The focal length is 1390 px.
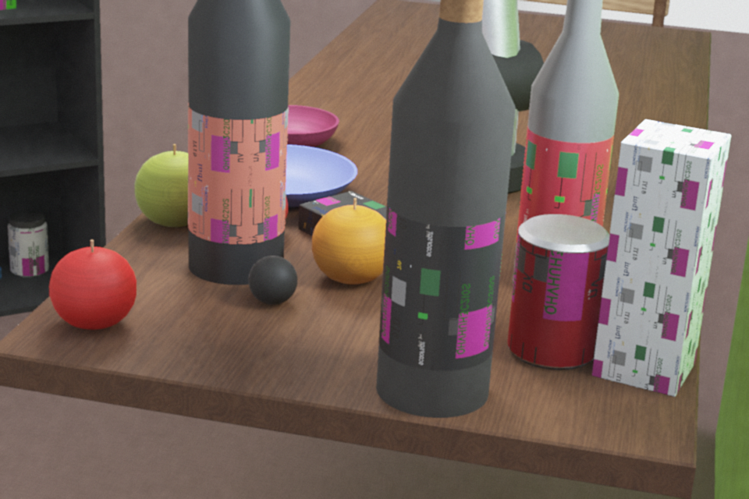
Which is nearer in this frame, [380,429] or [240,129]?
[380,429]

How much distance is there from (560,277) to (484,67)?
20.7 centimetres

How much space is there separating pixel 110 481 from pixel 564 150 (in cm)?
132.6

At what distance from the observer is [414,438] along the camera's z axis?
1.046 meters

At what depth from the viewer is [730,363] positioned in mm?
2392

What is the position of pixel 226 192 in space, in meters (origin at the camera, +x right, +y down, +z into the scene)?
(-0.129, -0.050, 1.215)

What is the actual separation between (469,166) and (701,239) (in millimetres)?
204

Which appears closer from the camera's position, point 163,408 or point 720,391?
point 163,408

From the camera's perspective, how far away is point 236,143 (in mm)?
1197

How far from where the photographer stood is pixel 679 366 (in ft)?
3.559

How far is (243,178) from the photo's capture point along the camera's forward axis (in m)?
1.210

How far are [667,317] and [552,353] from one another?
98 millimetres

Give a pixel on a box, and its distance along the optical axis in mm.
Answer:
(659,255), 1061 mm

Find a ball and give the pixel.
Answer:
(272, 280)

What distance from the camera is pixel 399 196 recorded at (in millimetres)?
997

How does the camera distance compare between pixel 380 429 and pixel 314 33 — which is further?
pixel 314 33

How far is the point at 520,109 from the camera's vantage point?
1.500 metres

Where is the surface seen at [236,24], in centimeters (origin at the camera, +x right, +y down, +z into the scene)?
(-11.5, -18.8, 115.9)

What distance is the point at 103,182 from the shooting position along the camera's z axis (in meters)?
2.829
